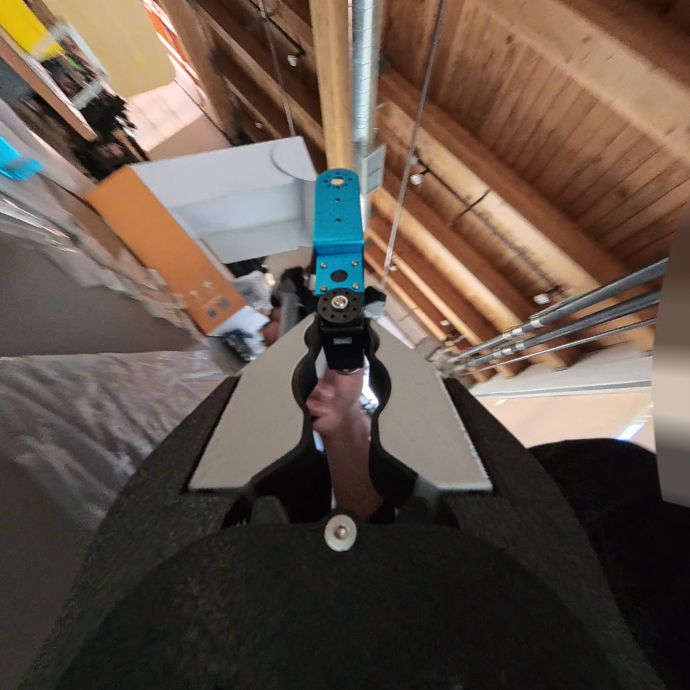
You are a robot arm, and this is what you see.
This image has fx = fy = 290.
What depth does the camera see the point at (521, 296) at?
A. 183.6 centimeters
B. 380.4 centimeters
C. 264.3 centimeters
B

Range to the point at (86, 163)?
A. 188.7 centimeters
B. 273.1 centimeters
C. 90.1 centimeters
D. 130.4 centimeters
B

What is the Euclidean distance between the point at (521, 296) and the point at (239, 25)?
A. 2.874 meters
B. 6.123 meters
B

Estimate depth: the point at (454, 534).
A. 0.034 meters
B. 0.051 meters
B

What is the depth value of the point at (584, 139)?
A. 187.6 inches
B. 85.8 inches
B

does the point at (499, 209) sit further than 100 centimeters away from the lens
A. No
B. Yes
B

